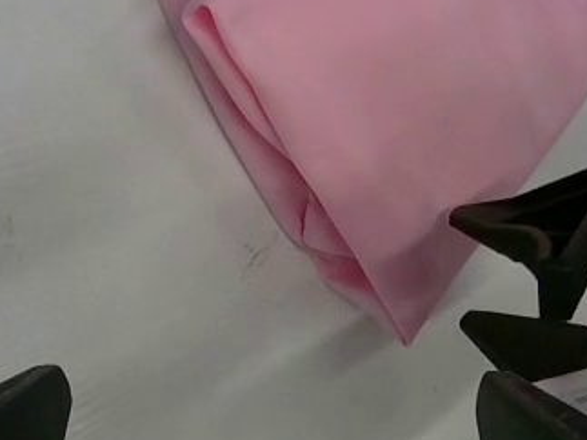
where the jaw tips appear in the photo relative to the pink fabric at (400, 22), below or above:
below
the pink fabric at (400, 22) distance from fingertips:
234 mm
